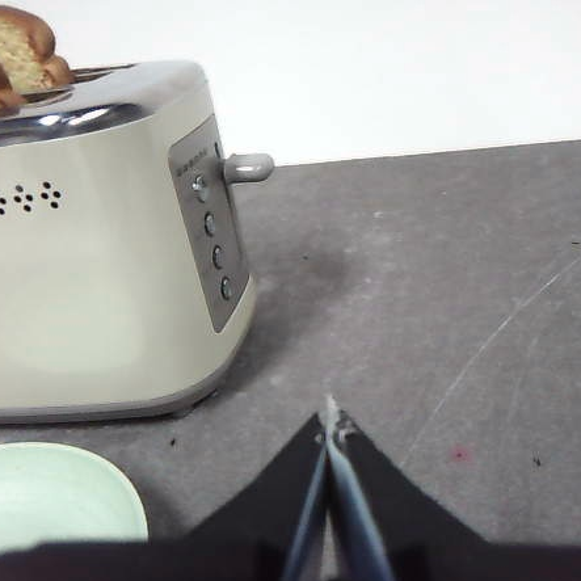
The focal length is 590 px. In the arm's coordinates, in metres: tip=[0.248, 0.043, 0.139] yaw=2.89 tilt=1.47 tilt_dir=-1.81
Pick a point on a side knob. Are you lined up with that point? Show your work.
Side knob: at (248, 165)
Spot straight below the gripper: below the image
Gap right in the image ≈ -0.050 m
Gap up in the image ≈ 0.250 m
Image right, in the arm's axes = (cos(yaw), sin(yaw)) = (cos(2.89), sin(2.89)) = (-0.969, 0.249)
Image up, in the arm's axes = (-sin(yaw), cos(yaw)) = (-0.249, -0.969)
Move = gap right × image right + gap up × image up = -0.050 × (-0.969, 0.249) + 0.250 × (-0.249, -0.969) = (-0.014, -0.255) m
New position = tip + move = (0.248, 0.043) + (-0.014, -0.255) = (0.234, -0.212) m
Length of the move = √((-0.014)² + (-0.255)²) = 0.255 m
Lined up (within 0.02 m)? 0.255 ≥ 0.02, so no
